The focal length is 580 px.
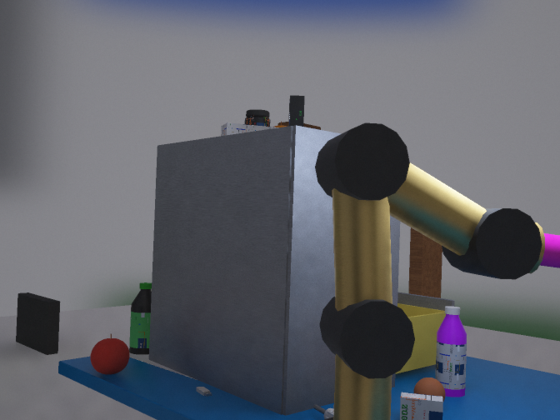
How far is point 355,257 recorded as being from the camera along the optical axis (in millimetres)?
809

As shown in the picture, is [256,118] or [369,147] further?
[256,118]

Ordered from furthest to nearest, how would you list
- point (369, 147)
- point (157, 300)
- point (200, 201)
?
point (157, 300), point (200, 201), point (369, 147)

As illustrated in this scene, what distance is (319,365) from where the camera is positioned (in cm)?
105.6

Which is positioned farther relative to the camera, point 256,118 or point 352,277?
point 256,118

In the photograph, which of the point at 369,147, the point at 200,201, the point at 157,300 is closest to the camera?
the point at 369,147

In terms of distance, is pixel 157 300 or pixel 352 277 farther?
pixel 157 300

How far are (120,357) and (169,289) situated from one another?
0.591ft

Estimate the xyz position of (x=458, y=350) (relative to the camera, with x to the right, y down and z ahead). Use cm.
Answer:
(35.5, 27.9, 114.9)

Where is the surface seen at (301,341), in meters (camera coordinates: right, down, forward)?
(0.038, 0.232, 1.025)

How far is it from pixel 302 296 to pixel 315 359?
4.82 inches

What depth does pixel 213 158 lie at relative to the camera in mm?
1189

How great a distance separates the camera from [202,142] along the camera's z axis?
1.221 m

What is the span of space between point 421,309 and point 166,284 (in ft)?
2.055

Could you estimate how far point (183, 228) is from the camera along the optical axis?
126.5 cm

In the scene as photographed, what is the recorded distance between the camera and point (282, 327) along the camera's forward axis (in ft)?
3.321

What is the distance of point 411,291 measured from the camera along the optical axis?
8.270 ft

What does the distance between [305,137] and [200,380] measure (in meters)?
0.549

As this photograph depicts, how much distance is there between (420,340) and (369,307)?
575 millimetres

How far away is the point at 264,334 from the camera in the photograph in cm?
104.7

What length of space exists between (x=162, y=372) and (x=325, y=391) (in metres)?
0.382

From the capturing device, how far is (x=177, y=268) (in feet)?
4.187

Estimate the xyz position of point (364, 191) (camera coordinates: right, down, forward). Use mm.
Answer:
(115, -26, 789)
